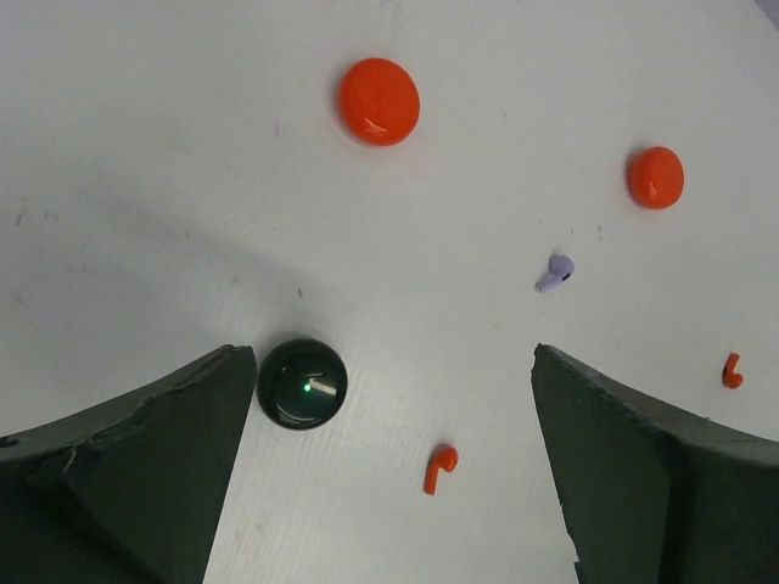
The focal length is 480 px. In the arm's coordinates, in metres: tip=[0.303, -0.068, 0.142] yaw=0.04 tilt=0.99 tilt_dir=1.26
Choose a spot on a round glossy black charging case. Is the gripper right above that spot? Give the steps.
Round glossy black charging case: pixel (302, 383)
Where the gripper would land: (291, 336)
Gap right in the image ≈ 0.004 m
Gap up in the image ≈ -0.024 m
Image right, in the arm's axes = (cos(yaw), sin(yaw)) = (cos(0.04), sin(0.04)) = (0.999, 0.040)
Image up, in the arm's axes = (-sin(yaw), cos(yaw)) = (-0.040, 0.999)
Move = gap right × image right + gap up × image up = 0.004 × (0.999, 0.040) + (-0.024) × (-0.040, 0.999) = (0.005, -0.024) m
New position = tip + move = (0.303, -0.068) + (0.005, -0.024) = (0.308, -0.092) m
Length of the move = √(0.005² + (-0.024)²) = 0.025 m
Lined up (within 0.02 m)? 0.025 ≥ 0.02, so no
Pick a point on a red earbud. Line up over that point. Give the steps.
Red earbud: pixel (440, 466)
Where the gripper would land: (291, 336)
Gap right in the image ≈ 0.096 m
Gap up in the image ≈ -0.084 m
Image right, in the arm's axes = (cos(yaw), sin(yaw)) = (cos(0.04), sin(0.04)) = (0.999, 0.040)
Image up, in the arm's axes = (-sin(yaw), cos(yaw)) = (-0.040, 0.999)
Move = gap right × image right + gap up × image up = 0.096 × (0.999, 0.040) + (-0.084) × (-0.040, 0.999) = (0.099, -0.080) m
New position = tip + move = (0.303, -0.068) + (0.099, -0.080) = (0.402, -0.148) m
Length of the move = √(0.099² + (-0.080)²) = 0.127 m
Lined up before moving (within 0.02 m)? 0.127 ≥ 0.02, so no
